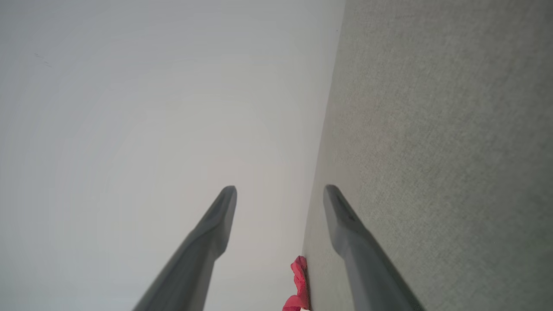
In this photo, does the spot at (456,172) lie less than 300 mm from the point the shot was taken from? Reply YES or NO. YES
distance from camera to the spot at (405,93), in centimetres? Somewhere near 18.0 cm.
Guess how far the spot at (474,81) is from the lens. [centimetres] That's 12.2 cm.
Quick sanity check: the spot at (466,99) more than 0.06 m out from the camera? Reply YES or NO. YES
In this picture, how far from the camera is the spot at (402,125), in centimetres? Depth: 18.3 cm.
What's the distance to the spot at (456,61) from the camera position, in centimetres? The depth is 13.3 cm.
